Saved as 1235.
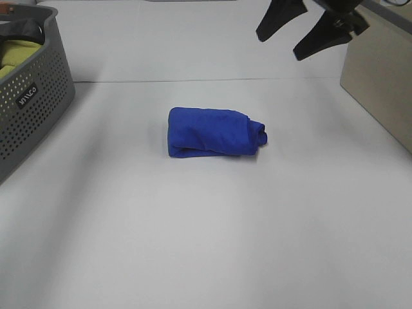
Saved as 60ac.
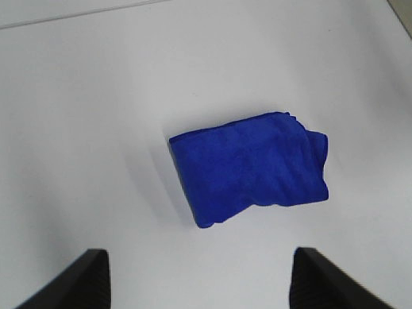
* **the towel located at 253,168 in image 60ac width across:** 10 centimetres.
